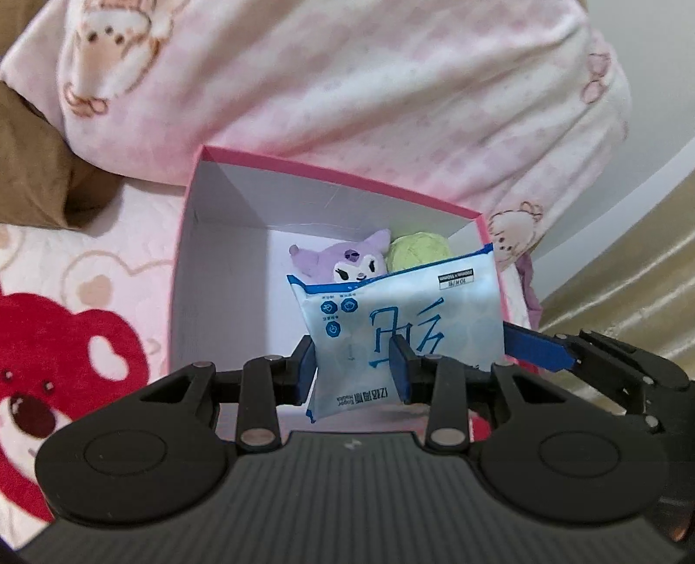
depth reading for the point at [182, 166] = 23.1 centimetres.
viewer distance to the point at [381, 56] = 19.7 centimetres.
the point at [285, 320] z-depth = 29.9 centimetres.
